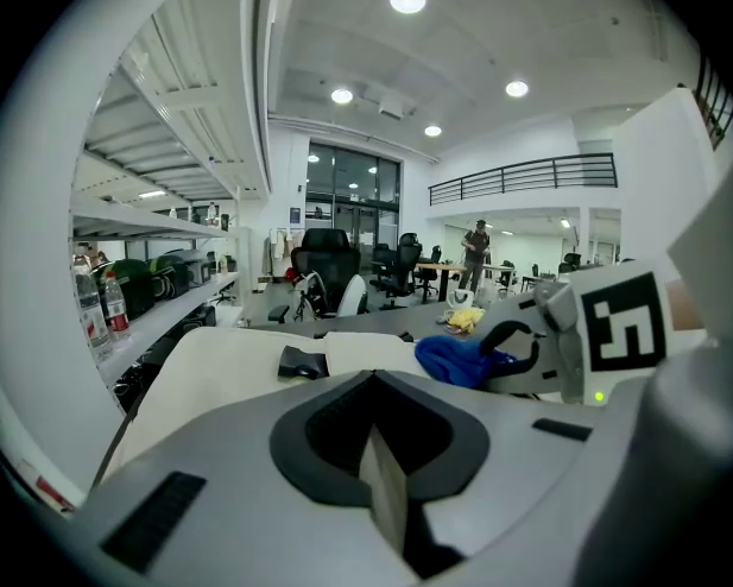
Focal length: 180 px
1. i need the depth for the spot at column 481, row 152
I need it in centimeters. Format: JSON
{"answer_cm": 406.9}
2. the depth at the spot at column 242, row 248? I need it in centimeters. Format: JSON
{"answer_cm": 412.0}
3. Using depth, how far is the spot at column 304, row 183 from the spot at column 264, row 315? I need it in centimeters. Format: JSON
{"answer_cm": 398.4}
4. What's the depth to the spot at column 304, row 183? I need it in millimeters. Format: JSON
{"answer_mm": 4575}
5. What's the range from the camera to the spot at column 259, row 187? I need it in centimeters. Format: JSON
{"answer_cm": 330.5}
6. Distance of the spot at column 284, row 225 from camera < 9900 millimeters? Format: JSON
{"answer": true}
